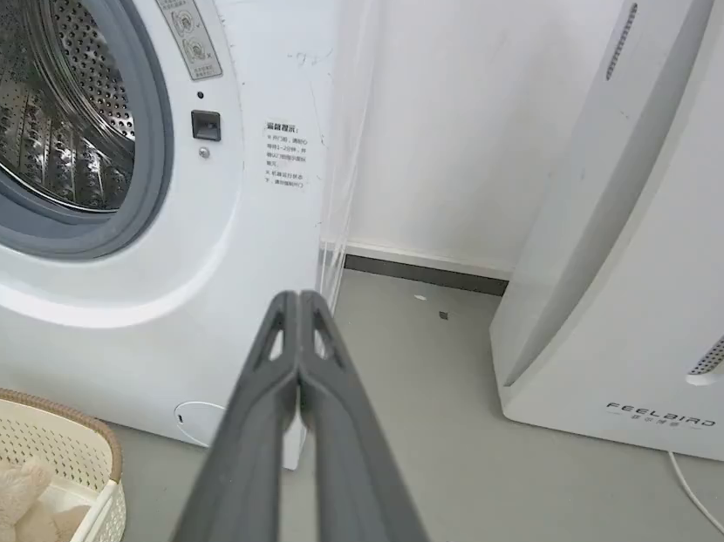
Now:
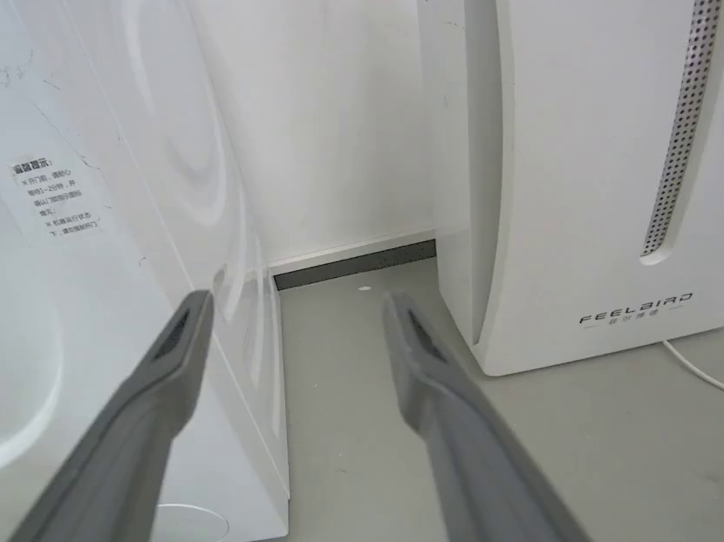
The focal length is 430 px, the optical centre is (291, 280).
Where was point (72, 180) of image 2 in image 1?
[304, 149]
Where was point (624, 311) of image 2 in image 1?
[649, 412]
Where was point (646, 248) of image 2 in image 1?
[695, 369]
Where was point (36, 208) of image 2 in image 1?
[265, 157]
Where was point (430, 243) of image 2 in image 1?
[498, 282]
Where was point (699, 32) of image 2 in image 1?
out of view
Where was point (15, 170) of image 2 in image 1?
[268, 125]
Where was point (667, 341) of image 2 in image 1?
[672, 453]
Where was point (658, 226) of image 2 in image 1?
[714, 355]
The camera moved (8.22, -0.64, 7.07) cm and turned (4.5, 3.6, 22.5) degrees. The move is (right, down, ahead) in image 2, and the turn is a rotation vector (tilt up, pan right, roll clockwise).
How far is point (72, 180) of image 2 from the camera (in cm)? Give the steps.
In image 1: (304, 149)
Lens distortion: small
Corrected for the turn = (304, 149) rotated by (-4.5, -3.6, -22.5) degrees = (234, 194)
Parallax in x = 234 - 72 = 162 px
Pixels from centre = 234 - 291 = -57 px
Depth = (focal length · move right - pixels from centre · move ahead) / parallax = (430 · 8.22 - (-57) · 7.07) / 162 = (3534.6 - (-402.99)) / 162 = 3937.59 / 162 = 24.3 cm
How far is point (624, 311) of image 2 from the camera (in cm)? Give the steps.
In image 1: (649, 412)
Lens distortion: too large to triangulate
Estimated depth ≈ 53.7 cm
